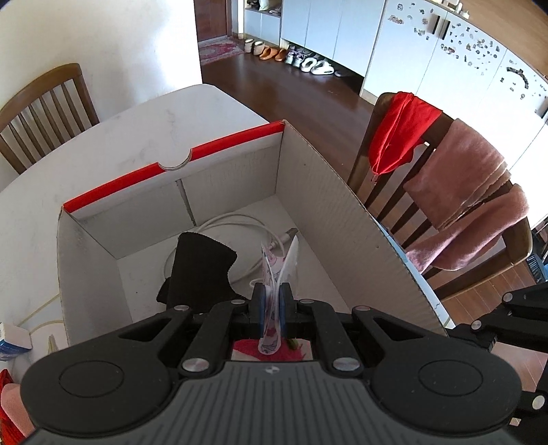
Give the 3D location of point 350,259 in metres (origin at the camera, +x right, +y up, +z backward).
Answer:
(0.065, -0.026, -0.205)

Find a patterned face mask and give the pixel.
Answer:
(274,270)

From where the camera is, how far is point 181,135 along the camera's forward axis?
1.150ft

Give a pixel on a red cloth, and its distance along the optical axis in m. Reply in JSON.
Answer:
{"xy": [400, 140], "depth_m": 0.462}

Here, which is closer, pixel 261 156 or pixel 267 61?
pixel 261 156

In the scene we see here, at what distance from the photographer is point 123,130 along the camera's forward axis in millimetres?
357

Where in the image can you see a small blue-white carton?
[13, 338]

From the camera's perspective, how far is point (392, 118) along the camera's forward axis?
0.446m

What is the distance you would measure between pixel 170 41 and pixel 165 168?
1.083 meters

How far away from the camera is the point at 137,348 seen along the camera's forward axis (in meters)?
0.061

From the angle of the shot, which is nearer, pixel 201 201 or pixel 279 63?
pixel 201 201

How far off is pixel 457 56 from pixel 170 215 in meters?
1.703

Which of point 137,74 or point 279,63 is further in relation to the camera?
point 279,63

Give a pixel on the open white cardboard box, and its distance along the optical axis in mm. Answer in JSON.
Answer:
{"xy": [325, 191], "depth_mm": 202}

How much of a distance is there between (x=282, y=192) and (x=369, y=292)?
141 mm

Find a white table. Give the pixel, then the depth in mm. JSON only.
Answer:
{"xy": [136, 136], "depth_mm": 348}

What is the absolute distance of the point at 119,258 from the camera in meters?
0.243

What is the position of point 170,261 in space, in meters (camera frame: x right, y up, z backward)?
(-0.105, -0.034, -0.250)

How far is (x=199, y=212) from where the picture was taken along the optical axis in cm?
25.4

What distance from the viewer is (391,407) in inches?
1.62

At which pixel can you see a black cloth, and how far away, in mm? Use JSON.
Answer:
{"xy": [202, 267], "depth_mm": 184}

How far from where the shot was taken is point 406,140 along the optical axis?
454 mm

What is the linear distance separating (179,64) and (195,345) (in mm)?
1277
